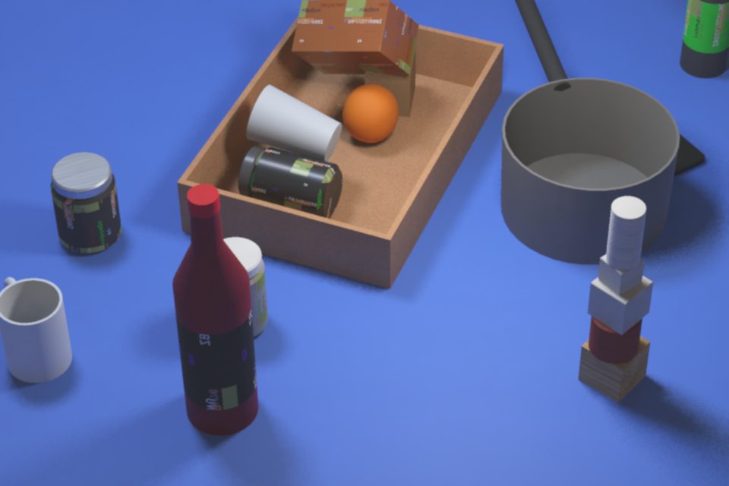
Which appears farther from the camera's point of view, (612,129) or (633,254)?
(612,129)

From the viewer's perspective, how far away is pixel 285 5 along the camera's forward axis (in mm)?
2489

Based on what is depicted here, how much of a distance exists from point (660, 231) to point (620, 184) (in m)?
0.093

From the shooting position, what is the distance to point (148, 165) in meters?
2.253

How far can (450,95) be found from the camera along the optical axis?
2.341 m

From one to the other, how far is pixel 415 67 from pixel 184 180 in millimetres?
398

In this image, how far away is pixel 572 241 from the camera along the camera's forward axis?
209.6 centimetres

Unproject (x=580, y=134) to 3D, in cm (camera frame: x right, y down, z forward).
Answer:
(25.9, -13.0, 223.6)

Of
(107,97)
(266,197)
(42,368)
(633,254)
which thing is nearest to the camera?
(633,254)

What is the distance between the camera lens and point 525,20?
7.373 feet

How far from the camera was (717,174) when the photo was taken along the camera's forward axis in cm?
223.1

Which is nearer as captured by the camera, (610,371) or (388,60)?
(610,371)

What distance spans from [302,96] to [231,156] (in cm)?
15.6

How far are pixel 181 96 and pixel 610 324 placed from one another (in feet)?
2.318

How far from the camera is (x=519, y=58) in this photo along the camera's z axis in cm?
240.0

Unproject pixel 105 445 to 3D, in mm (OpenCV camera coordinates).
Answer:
(-268, 209, 1928)

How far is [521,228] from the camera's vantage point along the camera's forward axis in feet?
6.993
